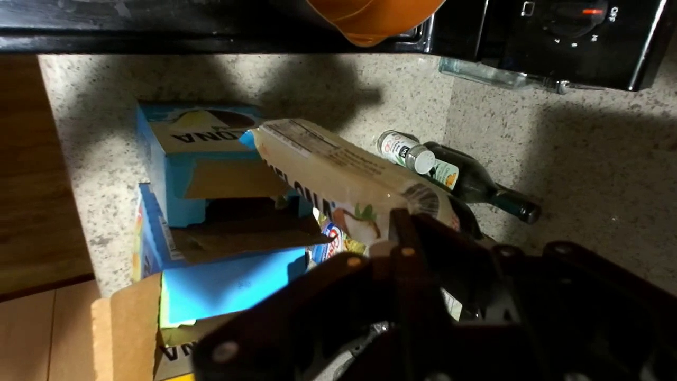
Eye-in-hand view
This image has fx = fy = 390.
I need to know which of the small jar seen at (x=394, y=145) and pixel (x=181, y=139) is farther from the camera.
the small jar seen at (x=394, y=145)
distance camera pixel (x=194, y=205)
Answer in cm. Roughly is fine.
32 cm
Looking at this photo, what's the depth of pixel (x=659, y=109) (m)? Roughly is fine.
0.46 m
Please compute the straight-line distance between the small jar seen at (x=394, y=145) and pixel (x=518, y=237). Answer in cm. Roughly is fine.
27 cm
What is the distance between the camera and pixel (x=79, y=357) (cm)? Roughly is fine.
104 cm
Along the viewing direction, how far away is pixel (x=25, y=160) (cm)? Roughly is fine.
118 cm
